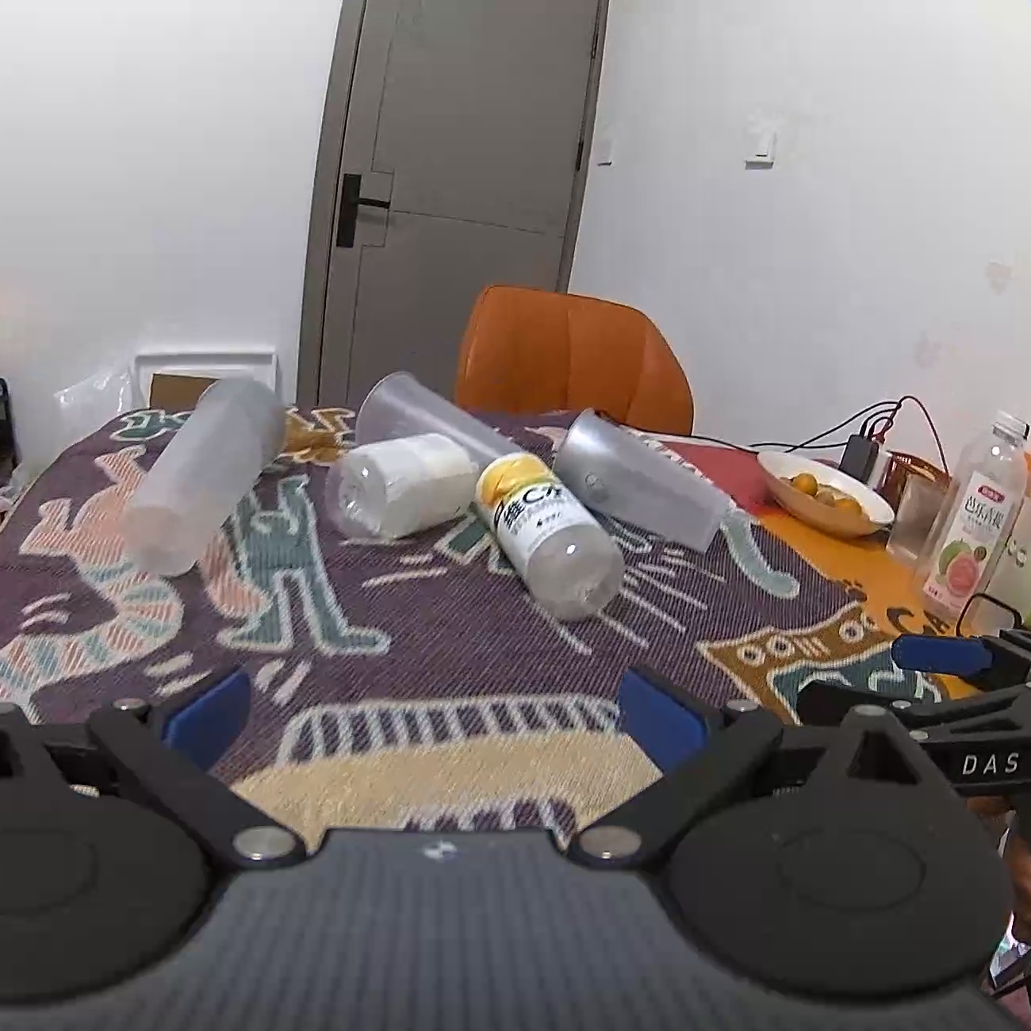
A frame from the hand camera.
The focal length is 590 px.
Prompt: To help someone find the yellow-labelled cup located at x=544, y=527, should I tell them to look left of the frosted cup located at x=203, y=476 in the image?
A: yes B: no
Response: B: no

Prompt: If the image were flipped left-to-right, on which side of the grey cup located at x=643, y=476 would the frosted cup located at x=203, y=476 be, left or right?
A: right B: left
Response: A: right

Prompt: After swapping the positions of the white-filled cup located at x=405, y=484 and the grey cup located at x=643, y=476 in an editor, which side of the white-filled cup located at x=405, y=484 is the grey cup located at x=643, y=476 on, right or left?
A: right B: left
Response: B: left

